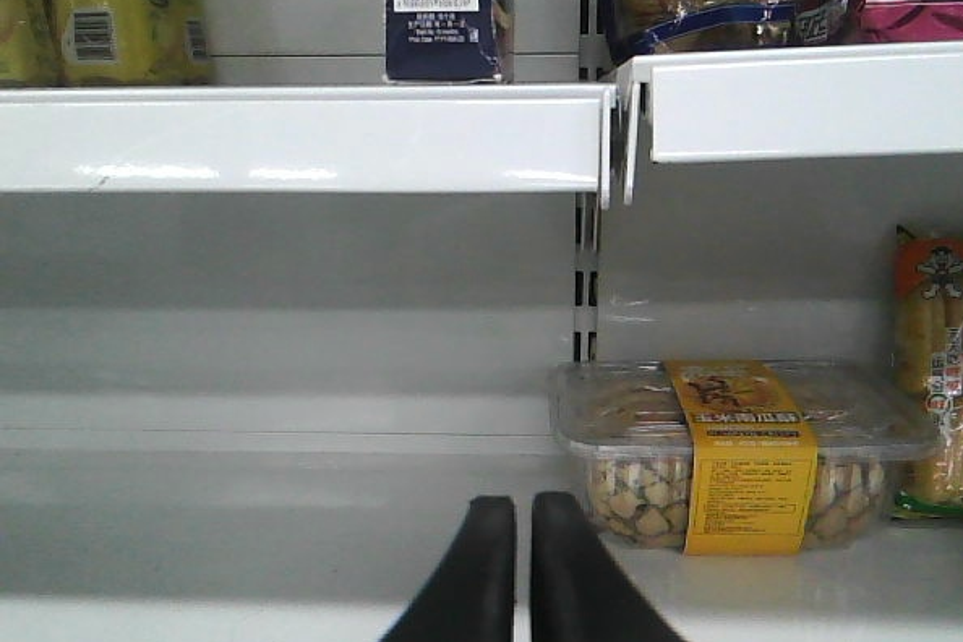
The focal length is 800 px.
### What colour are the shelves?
The shelves are white.

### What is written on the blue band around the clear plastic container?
The band around the clear container is yellow-orange, not blue, and it has Chinese text printed on it.

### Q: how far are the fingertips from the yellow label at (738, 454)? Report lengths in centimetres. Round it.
39 centimetres

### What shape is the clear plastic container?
Roughly rectangular, with rounded corners

